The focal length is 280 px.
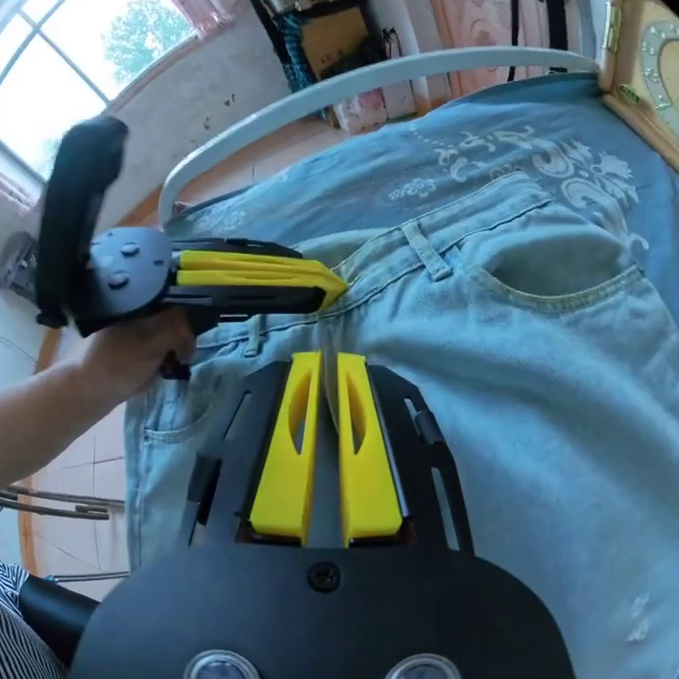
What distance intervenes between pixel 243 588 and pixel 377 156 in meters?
0.378

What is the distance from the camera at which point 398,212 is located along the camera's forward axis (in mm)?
257

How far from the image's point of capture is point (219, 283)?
15.1 cm

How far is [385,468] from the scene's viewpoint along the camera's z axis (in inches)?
2.77

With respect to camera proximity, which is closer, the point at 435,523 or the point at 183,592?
the point at 183,592

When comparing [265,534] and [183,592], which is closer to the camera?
[183,592]

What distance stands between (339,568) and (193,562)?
3.0cm

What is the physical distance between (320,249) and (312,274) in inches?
2.99

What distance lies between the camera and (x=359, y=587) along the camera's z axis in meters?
0.039

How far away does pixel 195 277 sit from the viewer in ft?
0.481

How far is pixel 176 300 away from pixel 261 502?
122 millimetres

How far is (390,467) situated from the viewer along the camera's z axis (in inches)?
2.79

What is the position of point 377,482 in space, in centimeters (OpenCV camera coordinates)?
(1.0, 3.7, 6.7)

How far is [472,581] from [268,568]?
0.041 meters

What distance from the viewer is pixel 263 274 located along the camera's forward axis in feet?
0.547

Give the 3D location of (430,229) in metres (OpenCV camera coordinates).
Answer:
(0.075, -0.091, 0.213)

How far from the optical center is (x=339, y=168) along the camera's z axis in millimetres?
306

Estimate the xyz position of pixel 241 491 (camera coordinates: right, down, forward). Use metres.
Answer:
(-0.025, 0.038, 0.061)

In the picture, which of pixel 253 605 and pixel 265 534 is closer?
pixel 253 605

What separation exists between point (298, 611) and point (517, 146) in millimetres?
415

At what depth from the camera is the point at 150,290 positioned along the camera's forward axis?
0.129 metres
